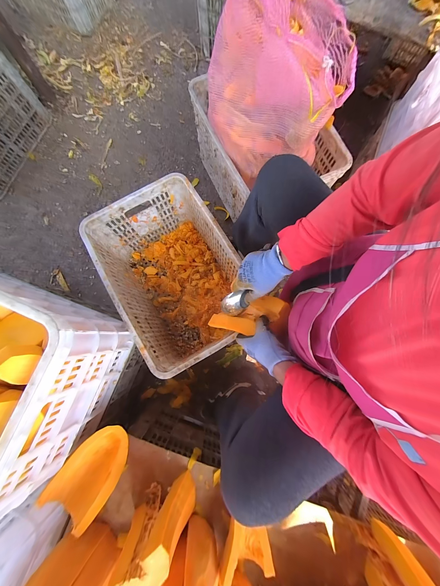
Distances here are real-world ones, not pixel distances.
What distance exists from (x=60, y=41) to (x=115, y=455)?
1841 millimetres

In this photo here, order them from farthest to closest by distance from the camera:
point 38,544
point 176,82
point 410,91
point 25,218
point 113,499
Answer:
point 176,82, point 25,218, point 410,91, point 113,499, point 38,544

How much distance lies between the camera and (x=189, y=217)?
0.855 m

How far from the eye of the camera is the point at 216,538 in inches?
18.51

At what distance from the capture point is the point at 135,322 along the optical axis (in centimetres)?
58.1

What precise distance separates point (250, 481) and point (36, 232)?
1181mm

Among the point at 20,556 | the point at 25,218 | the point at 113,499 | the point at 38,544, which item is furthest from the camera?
the point at 25,218

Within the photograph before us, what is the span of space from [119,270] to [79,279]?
1.021 ft

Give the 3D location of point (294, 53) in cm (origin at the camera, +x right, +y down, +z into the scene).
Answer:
(14.7, -47.4, 41.3)

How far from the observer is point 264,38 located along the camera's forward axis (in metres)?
0.398

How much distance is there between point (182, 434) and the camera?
0.636 meters

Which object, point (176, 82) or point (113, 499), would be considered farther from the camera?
point (176, 82)

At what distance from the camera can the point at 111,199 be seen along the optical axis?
37.22 inches

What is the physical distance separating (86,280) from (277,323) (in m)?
0.816

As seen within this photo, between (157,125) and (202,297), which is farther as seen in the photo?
(157,125)

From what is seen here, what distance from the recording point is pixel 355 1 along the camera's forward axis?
0.667m

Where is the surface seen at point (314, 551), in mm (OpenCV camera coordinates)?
(216, 592, 477)

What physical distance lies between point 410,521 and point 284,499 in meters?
0.170

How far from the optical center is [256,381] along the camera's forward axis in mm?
780

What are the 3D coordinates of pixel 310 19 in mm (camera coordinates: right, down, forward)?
(210, -635, 484)

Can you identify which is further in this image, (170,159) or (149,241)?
(170,159)

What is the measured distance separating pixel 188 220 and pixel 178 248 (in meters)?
0.123

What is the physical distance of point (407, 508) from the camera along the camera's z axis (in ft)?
0.708
